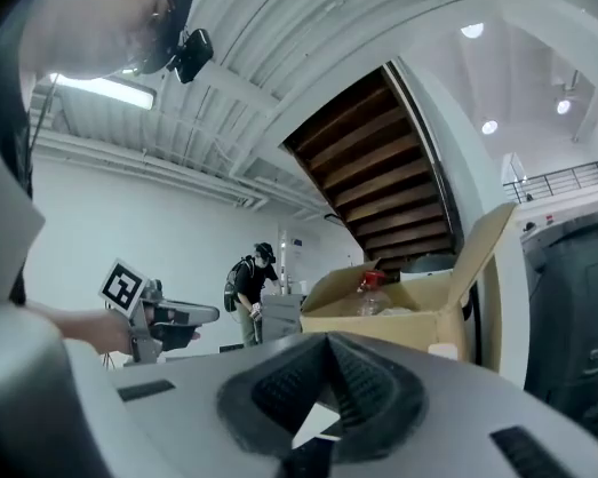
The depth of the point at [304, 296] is 1.02 m.
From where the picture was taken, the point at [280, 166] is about 2.11 m away.
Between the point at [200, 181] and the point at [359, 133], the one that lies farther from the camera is the point at [200, 181].
